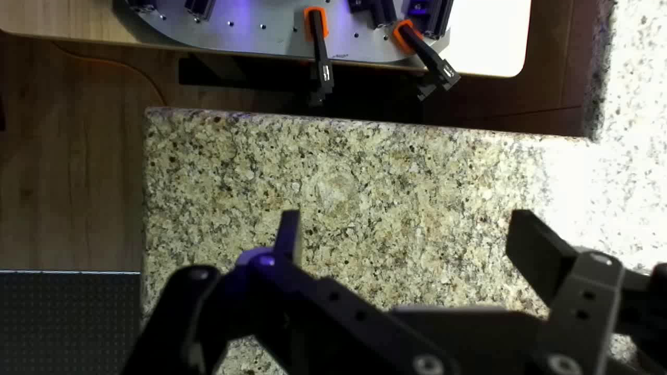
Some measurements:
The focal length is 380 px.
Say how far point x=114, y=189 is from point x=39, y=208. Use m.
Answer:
around 0.238 m
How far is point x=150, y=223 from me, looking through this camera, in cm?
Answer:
around 44.6 cm
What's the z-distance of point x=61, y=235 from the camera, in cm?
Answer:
around 126.4 cm
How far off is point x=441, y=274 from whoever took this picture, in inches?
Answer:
around 19.8 in
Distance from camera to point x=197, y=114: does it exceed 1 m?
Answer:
no
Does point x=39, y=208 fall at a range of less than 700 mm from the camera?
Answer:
no
